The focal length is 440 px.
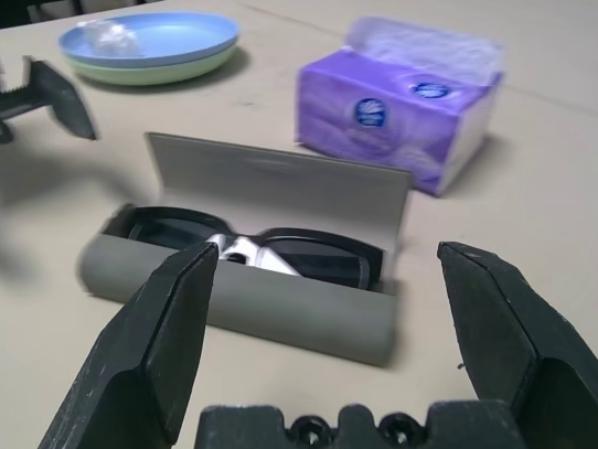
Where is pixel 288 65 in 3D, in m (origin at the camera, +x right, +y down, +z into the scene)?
(-0.012, -0.180, 0.489)

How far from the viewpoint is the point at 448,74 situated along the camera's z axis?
289mm

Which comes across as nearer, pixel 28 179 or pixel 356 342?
pixel 356 342

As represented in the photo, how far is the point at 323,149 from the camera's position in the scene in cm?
32.8

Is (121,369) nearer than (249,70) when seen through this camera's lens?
Yes

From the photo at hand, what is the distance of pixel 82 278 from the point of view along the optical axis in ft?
0.697

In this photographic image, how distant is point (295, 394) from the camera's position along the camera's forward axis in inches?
7.11

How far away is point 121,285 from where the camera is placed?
0.210 metres

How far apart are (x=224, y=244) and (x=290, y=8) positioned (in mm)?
601

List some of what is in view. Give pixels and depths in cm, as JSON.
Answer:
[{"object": "pale green plate", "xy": [163, 72], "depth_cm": 41.2}]

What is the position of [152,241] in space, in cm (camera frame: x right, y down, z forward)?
(-7.6, 0.9, 22.3)

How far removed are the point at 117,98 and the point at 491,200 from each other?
1.115 ft

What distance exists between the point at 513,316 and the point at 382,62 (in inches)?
10.27

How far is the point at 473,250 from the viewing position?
0.372ft

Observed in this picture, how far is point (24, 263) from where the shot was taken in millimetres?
233

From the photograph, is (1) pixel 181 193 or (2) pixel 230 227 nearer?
(2) pixel 230 227

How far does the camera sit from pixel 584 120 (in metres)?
0.394

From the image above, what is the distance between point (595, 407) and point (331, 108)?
10.33 inches
